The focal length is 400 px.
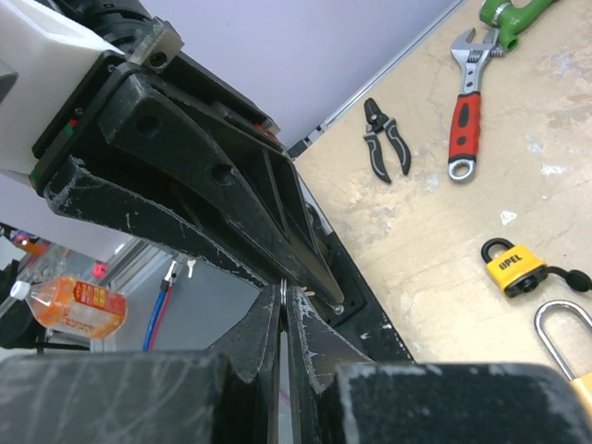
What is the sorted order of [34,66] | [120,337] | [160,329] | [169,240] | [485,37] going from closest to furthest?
[34,66], [169,240], [485,37], [160,329], [120,337]

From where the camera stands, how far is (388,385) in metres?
0.032

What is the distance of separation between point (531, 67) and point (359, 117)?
0.252 metres

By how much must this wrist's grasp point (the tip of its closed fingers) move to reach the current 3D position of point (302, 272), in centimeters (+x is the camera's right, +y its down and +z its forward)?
(0.7, -0.7, 2.4)

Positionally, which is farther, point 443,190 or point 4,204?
point 4,204

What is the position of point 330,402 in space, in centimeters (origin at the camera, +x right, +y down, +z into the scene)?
(0.3, 1.8, 3.9)

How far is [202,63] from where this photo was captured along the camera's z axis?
636 mm

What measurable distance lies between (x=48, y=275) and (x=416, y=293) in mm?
1222

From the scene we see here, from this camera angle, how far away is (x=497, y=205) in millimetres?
469

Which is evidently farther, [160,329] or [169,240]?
[160,329]

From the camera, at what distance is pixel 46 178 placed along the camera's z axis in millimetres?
141

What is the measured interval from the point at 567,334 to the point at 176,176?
15.62 inches

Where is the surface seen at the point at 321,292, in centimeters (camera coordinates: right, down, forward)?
(1.1, 3.1, 17.7)

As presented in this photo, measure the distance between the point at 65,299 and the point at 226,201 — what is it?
701mm

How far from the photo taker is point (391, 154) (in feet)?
1.956

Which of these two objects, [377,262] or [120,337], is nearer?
[377,262]

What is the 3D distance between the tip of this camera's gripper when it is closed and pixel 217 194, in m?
0.047

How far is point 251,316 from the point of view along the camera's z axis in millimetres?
107

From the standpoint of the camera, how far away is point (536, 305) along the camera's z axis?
402 millimetres

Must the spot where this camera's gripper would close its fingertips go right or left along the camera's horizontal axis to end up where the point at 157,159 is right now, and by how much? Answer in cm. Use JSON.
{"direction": "left", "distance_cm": 4.4}

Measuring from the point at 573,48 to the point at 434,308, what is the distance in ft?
1.198

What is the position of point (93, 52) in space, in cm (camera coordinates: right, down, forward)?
(-6.6, -5.6, 13.0)

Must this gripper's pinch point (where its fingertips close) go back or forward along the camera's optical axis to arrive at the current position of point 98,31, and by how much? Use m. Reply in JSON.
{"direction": "forward", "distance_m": 0.024}

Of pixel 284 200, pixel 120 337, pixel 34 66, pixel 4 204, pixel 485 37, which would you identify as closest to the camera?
pixel 34 66

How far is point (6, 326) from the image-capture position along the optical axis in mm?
1655

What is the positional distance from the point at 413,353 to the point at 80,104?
424 mm

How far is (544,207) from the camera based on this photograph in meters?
0.437
